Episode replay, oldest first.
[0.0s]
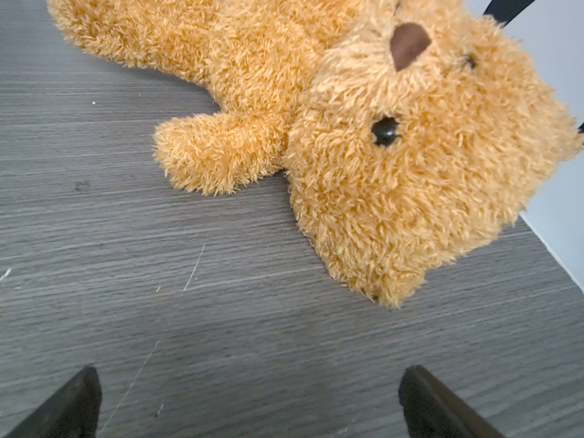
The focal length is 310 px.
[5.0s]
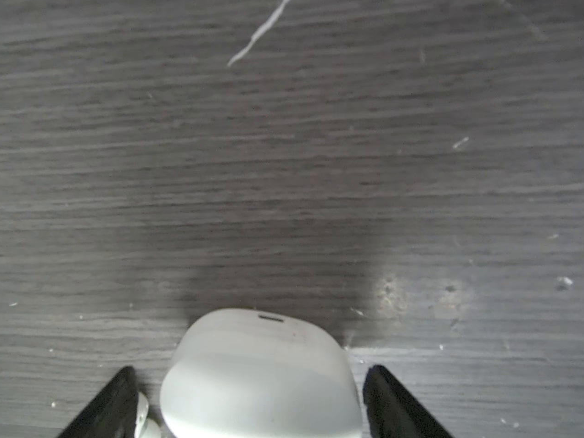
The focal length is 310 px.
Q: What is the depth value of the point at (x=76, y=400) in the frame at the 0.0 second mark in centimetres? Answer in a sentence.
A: Measured from the camera, the point at (x=76, y=400) in the frame at the 0.0 second mark is 7.5 cm away.
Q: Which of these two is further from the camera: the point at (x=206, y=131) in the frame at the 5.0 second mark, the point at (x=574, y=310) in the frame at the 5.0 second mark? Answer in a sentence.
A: Given the point at (x=206, y=131) in the frame at the 5.0 second mark and the point at (x=574, y=310) in the frame at the 5.0 second mark, the farther one from the lens is the point at (x=574, y=310) in the frame at the 5.0 second mark.
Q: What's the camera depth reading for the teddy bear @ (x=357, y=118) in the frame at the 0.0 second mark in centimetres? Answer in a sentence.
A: The distance between the lens and the teddy bear @ (x=357, y=118) in the frame at the 0.0 second mark is 14.0 cm.
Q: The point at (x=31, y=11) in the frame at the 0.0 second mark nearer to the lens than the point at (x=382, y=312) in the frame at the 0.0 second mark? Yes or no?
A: No.
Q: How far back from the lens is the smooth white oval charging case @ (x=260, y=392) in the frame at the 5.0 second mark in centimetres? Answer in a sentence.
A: The distance between the camera and the smooth white oval charging case @ (x=260, y=392) in the frame at the 5.0 second mark comes out to 8.6 cm.
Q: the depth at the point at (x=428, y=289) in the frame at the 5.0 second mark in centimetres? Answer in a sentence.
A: The distance between the lens and the point at (x=428, y=289) in the frame at the 5.0 second mark is 10.6 cm.
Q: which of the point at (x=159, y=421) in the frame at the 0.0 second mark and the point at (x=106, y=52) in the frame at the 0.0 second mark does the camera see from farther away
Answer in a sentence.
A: Of the point at (x=159, y=421) in the frame at the 0.0 second mark and the point at (x=106, y=52) in the frame at the 0.0 second mark, the one sitting further away is the point at (x=106, y=52) in the frame at the 0.0 second mark.
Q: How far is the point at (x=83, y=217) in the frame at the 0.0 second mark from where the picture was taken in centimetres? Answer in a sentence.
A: Looking through the camera, the point at (x=83, y=217) in the frame at the 0.0 second mark is about 16.2 cm away.
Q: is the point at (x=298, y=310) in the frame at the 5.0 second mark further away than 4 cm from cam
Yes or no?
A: Yes.
